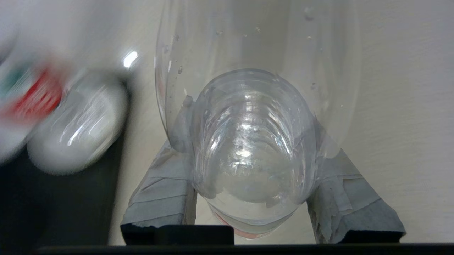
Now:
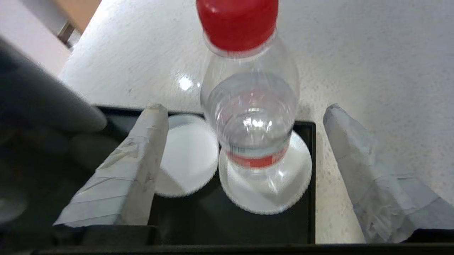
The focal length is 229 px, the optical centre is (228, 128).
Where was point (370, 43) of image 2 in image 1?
out of view
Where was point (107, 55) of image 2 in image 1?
out of view
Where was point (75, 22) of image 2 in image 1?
out of view
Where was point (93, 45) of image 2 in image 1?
out of view
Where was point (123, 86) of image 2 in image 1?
out of view
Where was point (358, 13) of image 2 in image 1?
out of view
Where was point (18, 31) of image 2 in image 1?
out of view
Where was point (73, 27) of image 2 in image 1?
out of view
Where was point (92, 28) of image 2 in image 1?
out of view
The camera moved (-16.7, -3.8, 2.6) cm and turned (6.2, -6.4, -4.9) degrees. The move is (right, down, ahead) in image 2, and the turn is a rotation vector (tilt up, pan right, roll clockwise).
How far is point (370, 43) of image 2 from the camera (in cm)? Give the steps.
Same point in image 1: out of view, so can't triangulate
Depth: about 31.6 cm
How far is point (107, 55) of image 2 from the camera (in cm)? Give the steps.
Same point in image 1: out of view, so can't triangulate
Depth: about 37.3 cm
